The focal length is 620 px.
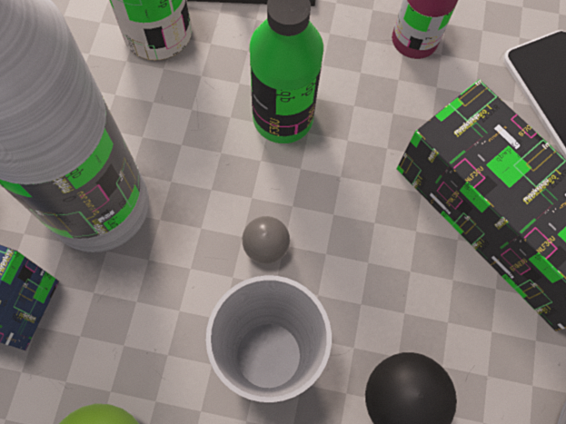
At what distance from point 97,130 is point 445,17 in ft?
1.06

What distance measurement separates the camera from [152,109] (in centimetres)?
57.4

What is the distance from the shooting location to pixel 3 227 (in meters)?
0.53

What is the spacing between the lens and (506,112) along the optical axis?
0.50 meters

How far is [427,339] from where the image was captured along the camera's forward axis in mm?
511

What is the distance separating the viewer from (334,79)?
1.933 feet

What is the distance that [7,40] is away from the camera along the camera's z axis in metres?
0.29

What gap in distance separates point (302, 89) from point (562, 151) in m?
0.26

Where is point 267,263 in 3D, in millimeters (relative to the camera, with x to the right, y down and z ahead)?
(-13, 42, 510)

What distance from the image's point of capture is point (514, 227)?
464 millimetres

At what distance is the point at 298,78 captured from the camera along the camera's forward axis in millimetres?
463

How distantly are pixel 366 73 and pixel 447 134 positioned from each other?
13.5 centimetres

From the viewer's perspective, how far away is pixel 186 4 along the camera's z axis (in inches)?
21.99

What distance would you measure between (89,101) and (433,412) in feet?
1.00

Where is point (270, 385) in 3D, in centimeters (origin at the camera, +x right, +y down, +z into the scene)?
(-1.0, 13.7, 49.2)

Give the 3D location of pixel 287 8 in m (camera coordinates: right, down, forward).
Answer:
(0.003, -0.139, 0.425)
